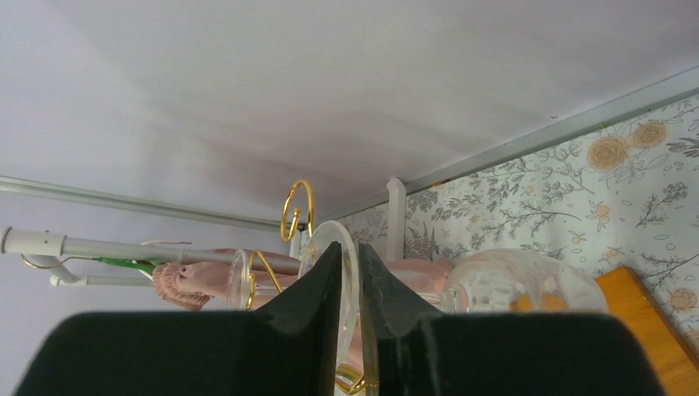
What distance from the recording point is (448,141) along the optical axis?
53.3cm

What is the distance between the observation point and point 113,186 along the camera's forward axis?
807mm

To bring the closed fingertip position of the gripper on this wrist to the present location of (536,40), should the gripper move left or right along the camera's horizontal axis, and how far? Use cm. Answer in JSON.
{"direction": "right", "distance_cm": 17.1}

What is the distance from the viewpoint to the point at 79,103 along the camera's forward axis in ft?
1.54

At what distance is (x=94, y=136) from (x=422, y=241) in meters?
0.56

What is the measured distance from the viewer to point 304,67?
1.244 ft

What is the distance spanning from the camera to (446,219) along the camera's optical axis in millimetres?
585

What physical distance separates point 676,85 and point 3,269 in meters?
1.18

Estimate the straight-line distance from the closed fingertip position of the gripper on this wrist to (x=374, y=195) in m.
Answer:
0.63

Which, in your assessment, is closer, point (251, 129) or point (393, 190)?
point (251, 129)

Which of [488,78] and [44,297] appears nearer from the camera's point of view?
[488,78]

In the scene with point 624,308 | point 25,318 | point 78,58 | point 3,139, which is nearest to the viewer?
point 624,308

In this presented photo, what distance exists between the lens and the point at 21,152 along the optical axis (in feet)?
2.10

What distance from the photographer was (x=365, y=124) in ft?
1.62

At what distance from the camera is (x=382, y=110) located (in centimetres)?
45.4

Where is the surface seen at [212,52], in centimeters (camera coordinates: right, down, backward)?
(-14.4, -15.4, -36.3)

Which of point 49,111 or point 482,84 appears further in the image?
point 49,111

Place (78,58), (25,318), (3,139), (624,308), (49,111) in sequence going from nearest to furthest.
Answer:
(624,308), (78,58), (49,111), (3,139), (25,318)

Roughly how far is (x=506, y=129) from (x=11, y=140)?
79.3 cm

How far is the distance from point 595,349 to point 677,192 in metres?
0.42

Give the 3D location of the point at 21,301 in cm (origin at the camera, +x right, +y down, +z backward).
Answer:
(-71.7, 21.5, -76.4)

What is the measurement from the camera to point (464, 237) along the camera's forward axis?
54.7 centimetres

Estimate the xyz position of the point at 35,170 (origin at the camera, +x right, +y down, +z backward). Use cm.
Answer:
(-65.4, -6.5, -72.5)

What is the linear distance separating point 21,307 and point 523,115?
104.0cm

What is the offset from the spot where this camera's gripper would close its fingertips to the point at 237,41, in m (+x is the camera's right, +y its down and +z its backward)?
(-0.112, -0.176, -0.198)

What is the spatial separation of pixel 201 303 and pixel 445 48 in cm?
36.7

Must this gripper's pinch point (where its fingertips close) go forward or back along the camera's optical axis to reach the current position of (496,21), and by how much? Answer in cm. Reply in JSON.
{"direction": "forward", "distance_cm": 15.9}
